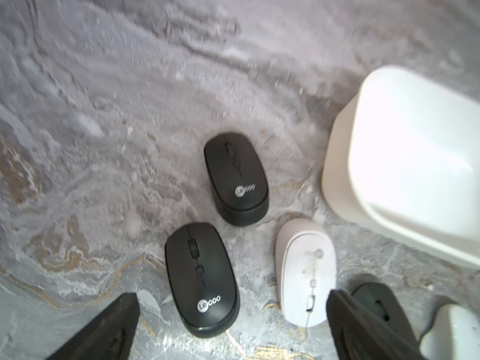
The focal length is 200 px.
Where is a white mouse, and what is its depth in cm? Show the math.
Position in the image: (306, 270)
Opposite edges: (276, 274), (336, 272)
Size in the image = sqrt((336 - 276)**2 + (274 - 272)**2) = 60 px
Real size ~ 5.8 cm
Depth = focal length * real size / size in the image = 200 * 5.8 / 60 = 19.3 cm
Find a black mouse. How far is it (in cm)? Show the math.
Position in the image: (198, 265)
Opposite edges: (170, 288), (232, 271)
Size in the image = sqrt((232 - 170)**2 + (288 - 271)**2) = 64 px
Real size ~ 5.4 cm
Depth = focal length * real size / size in the image = 200 * 5.4 / 64 = 16.9 cm
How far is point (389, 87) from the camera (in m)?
0.230
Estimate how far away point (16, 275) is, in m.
0.177
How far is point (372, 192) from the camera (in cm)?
24.8
